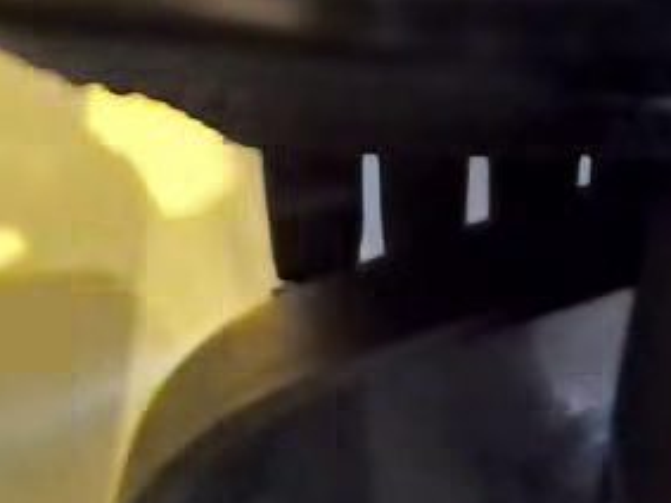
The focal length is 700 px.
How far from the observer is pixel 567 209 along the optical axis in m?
0.09

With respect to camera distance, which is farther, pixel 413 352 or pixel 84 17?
pixel 413 352

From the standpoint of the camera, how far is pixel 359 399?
0.283 ft

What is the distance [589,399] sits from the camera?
8.0 centimetres

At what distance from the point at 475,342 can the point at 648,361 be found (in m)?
0.02

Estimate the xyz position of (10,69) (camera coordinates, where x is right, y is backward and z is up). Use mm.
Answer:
(-68, -174, 39)

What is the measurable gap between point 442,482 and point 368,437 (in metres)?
0.01

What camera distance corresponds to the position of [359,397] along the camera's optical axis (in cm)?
8.6

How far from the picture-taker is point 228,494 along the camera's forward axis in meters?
0.10

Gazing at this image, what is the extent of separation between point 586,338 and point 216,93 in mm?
46

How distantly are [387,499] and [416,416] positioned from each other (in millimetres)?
14

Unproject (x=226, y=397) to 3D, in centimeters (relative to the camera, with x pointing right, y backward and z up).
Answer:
(-1.3, -8.9, -1.8)

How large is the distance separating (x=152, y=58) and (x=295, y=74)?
0.041ft

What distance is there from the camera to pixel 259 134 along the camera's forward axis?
0.249 ft

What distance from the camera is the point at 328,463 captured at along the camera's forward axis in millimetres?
92

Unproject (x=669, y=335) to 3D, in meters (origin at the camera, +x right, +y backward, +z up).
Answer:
(0.029, -0.058, -0.007)

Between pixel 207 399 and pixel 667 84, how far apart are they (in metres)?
0.06

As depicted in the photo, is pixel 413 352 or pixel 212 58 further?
pixel 413 352

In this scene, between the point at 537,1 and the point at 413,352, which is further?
the point at 413,352

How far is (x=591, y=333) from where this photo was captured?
0.08 m

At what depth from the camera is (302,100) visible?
0.213 feet
